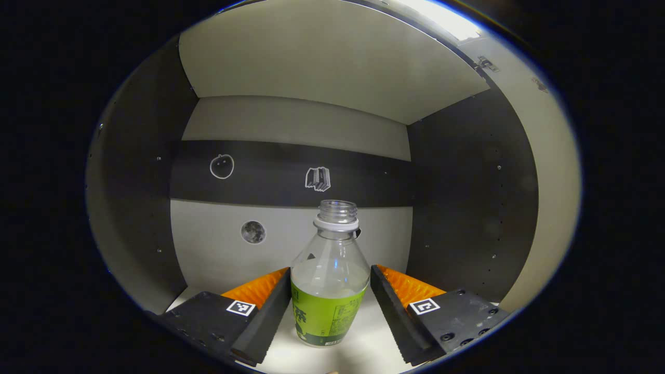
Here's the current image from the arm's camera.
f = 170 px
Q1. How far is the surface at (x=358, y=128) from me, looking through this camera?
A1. 32.2 cm

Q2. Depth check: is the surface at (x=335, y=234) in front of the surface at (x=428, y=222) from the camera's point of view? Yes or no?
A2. Yes

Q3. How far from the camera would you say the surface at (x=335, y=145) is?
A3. 29.8 cm

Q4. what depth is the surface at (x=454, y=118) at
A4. 23.8 cm

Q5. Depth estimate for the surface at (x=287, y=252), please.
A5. 24.6 cm

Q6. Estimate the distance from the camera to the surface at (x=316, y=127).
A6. 29.1 cm

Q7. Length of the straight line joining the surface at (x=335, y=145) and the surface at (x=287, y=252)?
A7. 22.9 cm

